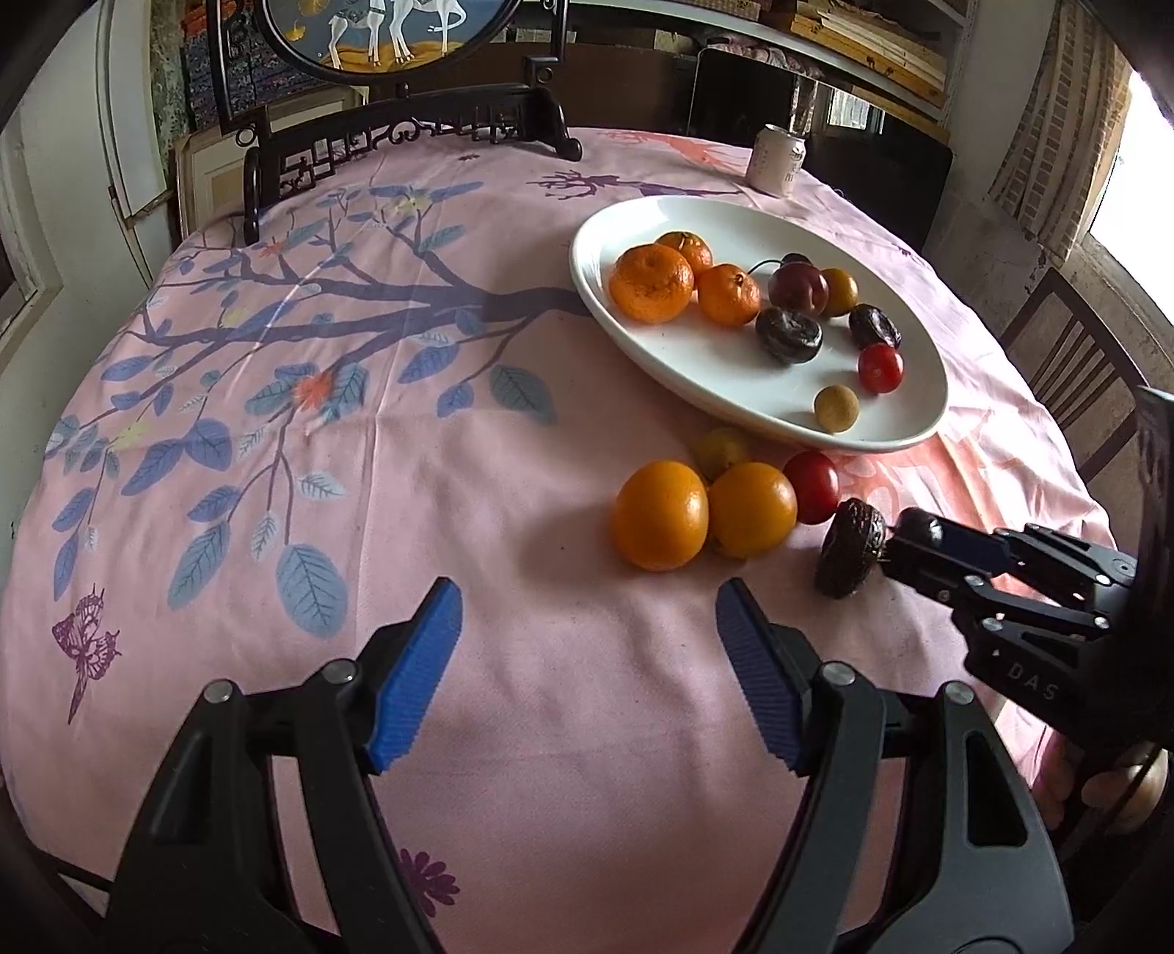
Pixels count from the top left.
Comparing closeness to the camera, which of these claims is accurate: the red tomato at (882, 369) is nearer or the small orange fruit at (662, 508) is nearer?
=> the small orange fruit is nearer
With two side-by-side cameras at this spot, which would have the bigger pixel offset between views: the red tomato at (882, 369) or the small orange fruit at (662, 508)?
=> the small orange fruit
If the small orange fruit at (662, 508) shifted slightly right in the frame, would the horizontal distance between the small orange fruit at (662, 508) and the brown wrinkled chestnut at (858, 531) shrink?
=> yes
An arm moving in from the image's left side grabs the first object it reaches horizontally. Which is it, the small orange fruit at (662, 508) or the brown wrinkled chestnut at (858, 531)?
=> the small orange fruit
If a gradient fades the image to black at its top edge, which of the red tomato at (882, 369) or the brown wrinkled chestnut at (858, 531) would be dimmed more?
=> the red tomato
